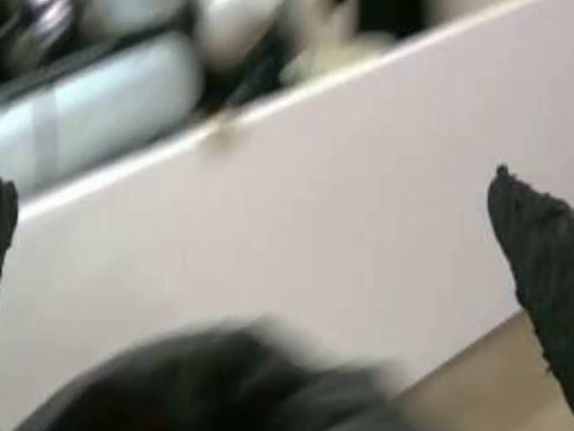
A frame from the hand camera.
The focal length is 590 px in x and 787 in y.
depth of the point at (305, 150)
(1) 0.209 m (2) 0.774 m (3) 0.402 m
(2) 0.774 m
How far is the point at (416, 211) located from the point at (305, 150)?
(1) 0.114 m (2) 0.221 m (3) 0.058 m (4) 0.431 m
(2) 0.221 m
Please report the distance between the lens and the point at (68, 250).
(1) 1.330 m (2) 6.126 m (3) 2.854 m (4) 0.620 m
(4) 0.620 m
